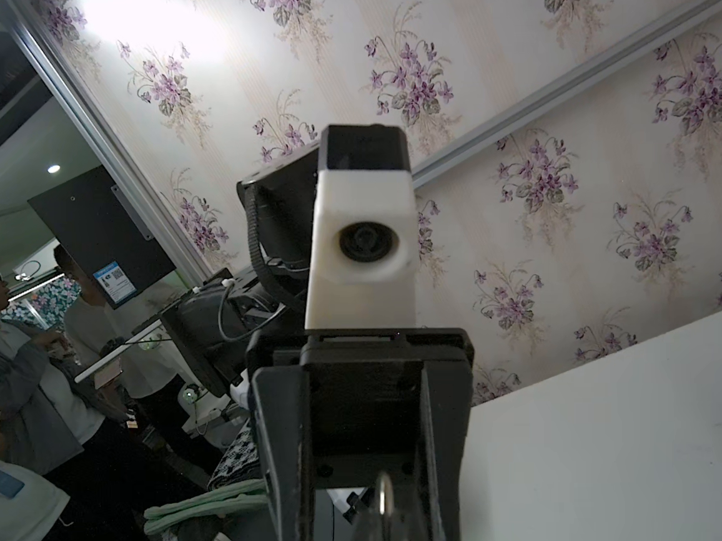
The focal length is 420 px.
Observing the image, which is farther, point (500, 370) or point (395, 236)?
point (500, 370)

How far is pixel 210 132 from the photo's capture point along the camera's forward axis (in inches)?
27.56

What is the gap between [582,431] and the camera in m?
0.56

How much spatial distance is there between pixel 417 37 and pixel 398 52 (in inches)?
1.24

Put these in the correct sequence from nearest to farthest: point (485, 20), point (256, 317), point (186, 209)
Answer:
point (256, 317) < point (485, 20) < point (186, 209)

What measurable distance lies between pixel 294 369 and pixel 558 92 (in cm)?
56.7

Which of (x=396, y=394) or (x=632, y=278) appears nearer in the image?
(x=396, y=394)

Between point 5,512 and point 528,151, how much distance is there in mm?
1675

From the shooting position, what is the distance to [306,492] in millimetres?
132

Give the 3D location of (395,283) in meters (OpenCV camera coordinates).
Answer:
(0.013, 0.005, 0.154)

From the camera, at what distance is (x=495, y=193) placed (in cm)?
66.2

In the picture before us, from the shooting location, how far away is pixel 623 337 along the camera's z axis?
696 millimetres

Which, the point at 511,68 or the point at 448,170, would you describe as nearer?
the point at 511,68

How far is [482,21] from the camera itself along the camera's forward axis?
1.925 ft

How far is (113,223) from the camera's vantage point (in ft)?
2.76

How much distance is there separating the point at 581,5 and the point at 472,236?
0.32 m

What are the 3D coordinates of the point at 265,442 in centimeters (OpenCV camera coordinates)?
(-3.3, 5.6, 14.4)

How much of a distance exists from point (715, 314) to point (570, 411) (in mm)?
254

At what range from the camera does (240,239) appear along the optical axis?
75.5 centimetres

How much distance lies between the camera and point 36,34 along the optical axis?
67.4cm

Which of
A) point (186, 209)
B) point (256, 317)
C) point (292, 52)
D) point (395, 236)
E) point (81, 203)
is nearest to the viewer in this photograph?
point (395, 236)

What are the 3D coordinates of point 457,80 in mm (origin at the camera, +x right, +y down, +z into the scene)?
(141, -253, 615)

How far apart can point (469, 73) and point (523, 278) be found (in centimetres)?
31.2
